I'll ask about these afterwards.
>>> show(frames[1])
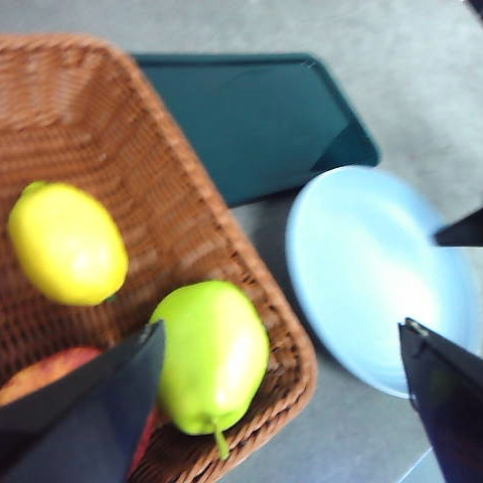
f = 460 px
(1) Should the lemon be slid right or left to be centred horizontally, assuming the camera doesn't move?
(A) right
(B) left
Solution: A
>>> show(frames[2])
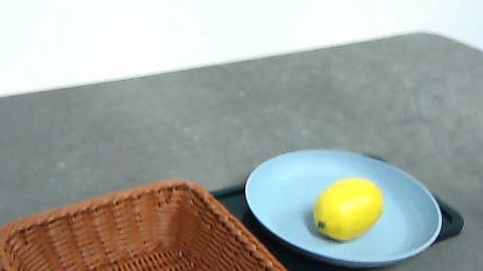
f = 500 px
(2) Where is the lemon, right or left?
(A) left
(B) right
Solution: B
